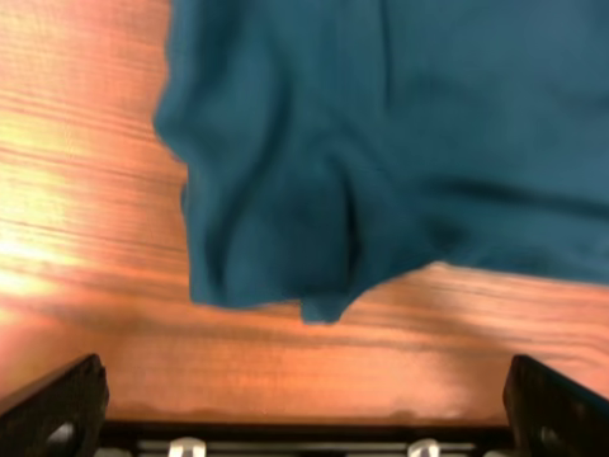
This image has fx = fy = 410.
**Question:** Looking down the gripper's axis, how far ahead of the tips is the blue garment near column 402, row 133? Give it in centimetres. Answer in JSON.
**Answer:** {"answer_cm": 18.2}

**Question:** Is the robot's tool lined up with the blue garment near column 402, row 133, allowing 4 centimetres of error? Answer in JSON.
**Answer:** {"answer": false}

